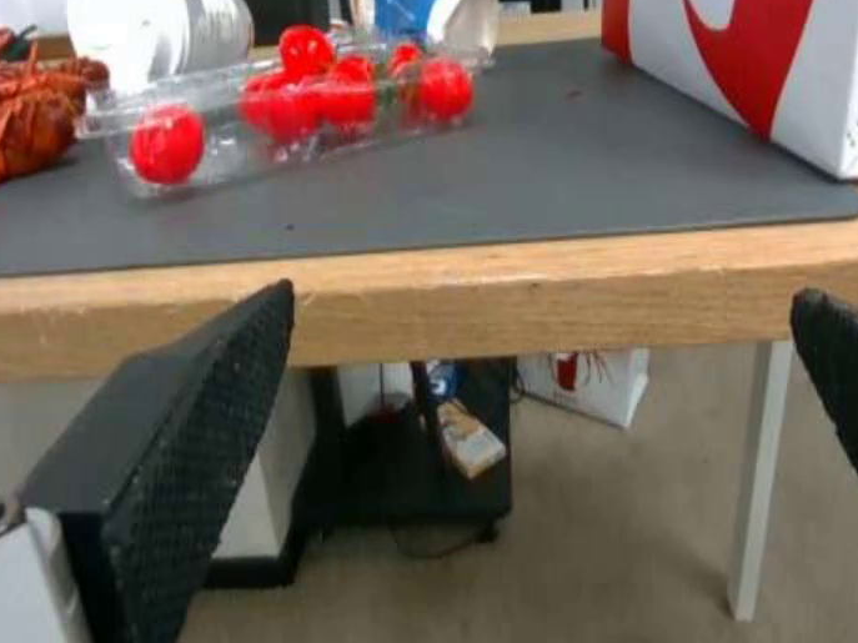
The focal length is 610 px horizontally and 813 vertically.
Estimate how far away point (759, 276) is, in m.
0.185
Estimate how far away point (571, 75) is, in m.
0.437
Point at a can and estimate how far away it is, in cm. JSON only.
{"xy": [144, 15], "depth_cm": 42.1}
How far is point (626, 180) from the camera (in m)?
0.249
